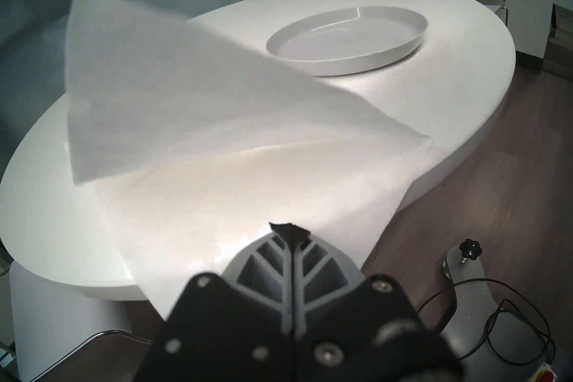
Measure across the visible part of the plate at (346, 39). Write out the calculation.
True size ≈ 17.9 cm
Edges: (271, 54), (427, 28)
Apparent size = √((427 − 271)² + (54 − 28)²) = 158 px
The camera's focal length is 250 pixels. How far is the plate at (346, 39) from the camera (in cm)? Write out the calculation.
Depth = focal length × true size / apparent size = 250 × 17.9 / 158 = 28.3 cm
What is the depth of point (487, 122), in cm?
16.0
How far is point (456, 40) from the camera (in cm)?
24.9
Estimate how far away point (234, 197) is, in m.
0.154
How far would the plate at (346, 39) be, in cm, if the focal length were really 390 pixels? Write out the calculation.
Depth = focal length × true size / apparent size = 390 × 17.9 / 158 = 44.2 cm
